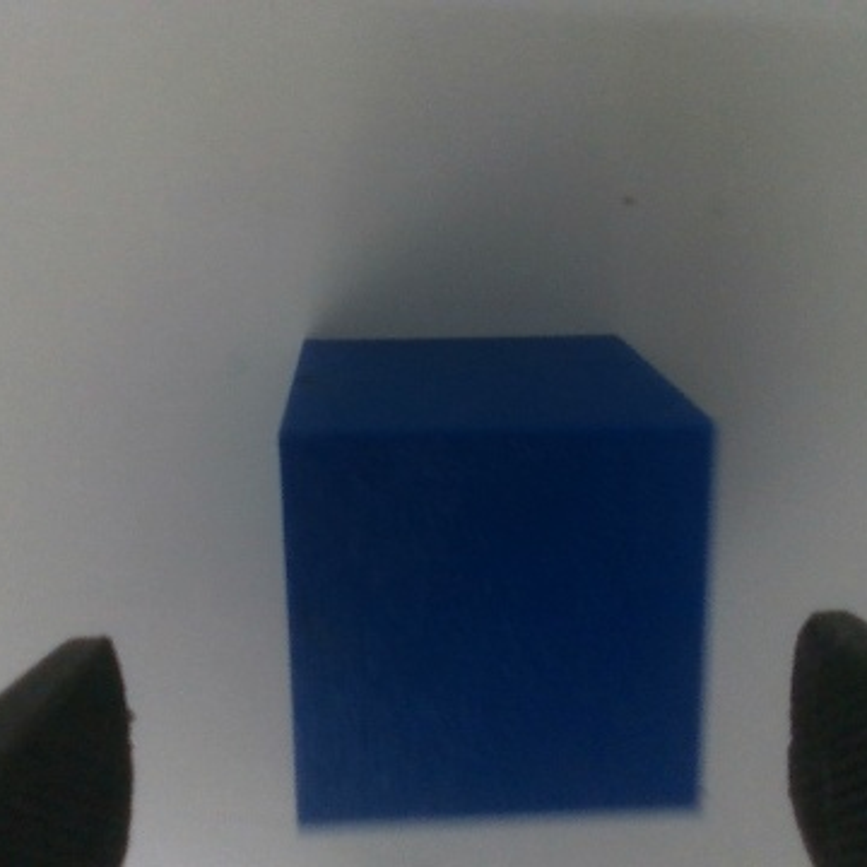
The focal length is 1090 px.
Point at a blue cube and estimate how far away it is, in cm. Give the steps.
Pixel: (492, 579)
Opposite edges: (286, 584), (705, 578)
Apparent size = √((705 − 286)² + (584 − 578)²) = 419 px
Physical size ≈ 4.5 cm
Depth = focal length × physical size / apparent size = 1090 × 4.5 / 419 = 11.7 cm
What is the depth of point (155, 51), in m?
0.151
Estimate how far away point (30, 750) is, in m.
0.094
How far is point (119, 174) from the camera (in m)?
0.154
